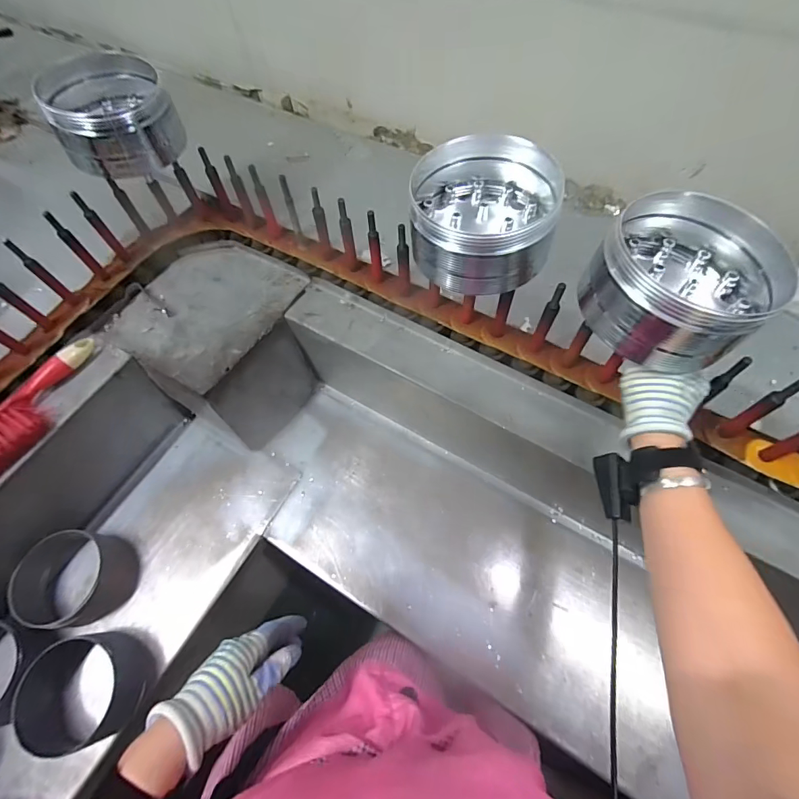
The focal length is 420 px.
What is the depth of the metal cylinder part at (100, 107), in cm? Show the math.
Edge pixels: (42, 115), (179, 115)
Actual span ≈ 18.7 cm
Span in pixels = 179 - 42 = 137 px
Depth = focal length * actual span / span in pixels = 420 * 18.7 / 137 = 57.3 cm
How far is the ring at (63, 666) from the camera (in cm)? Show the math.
Edge pixels: (15, 692), (145, 692)
Actual span ≈ 17.9 cm
Span in pixels = 145 - 15 = 130 px
Depth = focal length * actual span / span in pixels = 420 * 17.9 / 130 = 57.8 cm
